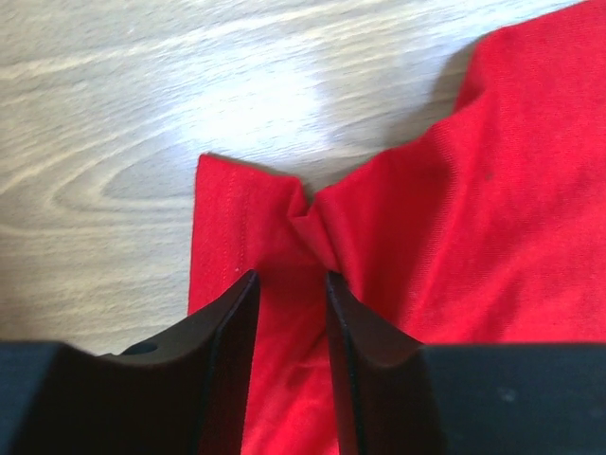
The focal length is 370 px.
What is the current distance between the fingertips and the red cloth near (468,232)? 0.071 m.
